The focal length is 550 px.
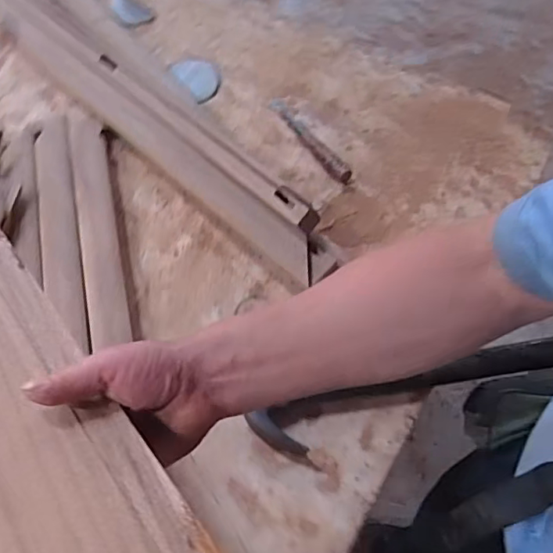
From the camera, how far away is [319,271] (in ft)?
2.097

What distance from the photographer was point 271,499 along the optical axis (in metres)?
0.551

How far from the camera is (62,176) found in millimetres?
716

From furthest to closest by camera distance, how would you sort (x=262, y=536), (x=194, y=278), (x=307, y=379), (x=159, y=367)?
1. (x=194, y=278)
2. (x=262, y=536)
3. (x=307, y=379)
4. (x=159, y=367)

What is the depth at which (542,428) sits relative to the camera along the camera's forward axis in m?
0.568

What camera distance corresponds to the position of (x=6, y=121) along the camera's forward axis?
2.570 ft

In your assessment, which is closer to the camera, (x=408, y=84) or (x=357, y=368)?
(x=357, y=368)

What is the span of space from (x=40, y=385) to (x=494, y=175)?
66.9cm

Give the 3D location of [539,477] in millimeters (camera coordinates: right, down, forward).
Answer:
(193, 151, 418)

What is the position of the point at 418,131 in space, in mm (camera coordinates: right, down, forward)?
(191, -195, 827)

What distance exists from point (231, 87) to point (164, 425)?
62.9cm

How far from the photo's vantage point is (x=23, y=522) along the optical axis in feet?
0.909

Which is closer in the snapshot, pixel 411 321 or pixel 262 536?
pixel 411 321

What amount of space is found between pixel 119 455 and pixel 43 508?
51 millimetres

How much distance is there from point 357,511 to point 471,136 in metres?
0.540

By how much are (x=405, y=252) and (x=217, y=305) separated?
1.019ft

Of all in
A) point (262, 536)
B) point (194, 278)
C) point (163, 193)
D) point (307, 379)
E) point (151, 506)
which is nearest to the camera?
point (151, 506)

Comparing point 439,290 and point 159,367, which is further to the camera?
point 439,290

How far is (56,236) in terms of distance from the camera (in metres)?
0.658

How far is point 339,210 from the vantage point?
0.748 metres

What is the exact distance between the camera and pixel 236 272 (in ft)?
2.270

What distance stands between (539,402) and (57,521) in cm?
49.0

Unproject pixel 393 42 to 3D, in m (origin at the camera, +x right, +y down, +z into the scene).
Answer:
(0.364, -0.743, 1.966)
